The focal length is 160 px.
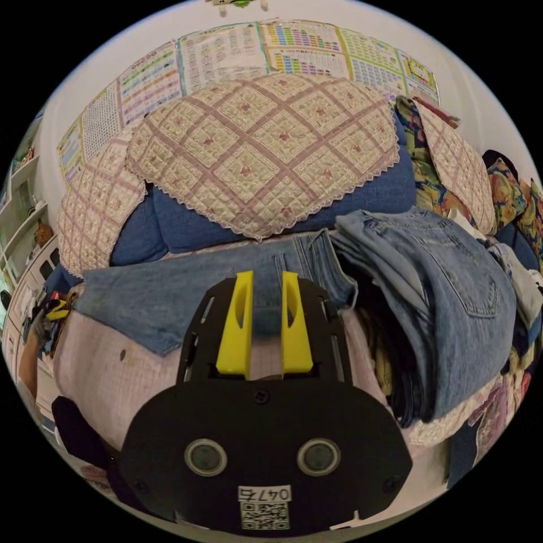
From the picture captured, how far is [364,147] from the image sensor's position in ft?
1.193

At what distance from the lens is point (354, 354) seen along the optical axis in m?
0.214

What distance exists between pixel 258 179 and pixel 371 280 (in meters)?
0.387

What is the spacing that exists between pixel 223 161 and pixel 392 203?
22.45 inches

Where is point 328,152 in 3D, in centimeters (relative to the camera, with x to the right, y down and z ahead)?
(16.2, -37.0, 37.3)

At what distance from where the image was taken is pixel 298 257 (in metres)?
0.415

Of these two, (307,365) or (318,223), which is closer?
(307,365)

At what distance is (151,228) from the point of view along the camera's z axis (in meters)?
0.508

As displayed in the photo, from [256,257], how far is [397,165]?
0.608 meters

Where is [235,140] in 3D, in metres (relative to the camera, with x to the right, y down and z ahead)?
(-0.116, -0.401, 0.360)

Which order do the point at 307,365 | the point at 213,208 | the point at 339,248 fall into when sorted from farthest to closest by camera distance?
the point at 213,208, the point at 339,248, the point at 307,365

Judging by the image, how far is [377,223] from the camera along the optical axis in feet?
0.823

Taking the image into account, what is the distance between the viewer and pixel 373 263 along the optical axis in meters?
0.215

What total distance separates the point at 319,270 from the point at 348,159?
368 millimetres

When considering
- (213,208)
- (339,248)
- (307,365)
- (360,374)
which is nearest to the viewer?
(307,365)

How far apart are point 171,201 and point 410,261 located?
0.642 m

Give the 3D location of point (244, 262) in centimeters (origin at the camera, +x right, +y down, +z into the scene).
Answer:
(-8.6, -4.0, 44.6)

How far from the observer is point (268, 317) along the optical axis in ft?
1.004

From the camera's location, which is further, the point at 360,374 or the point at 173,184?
the point at 173,184

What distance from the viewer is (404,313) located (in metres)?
0.160

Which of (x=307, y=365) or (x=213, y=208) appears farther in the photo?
(x=213, y=208)

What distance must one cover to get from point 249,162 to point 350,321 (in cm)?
47.7

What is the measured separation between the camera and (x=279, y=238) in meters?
0.508
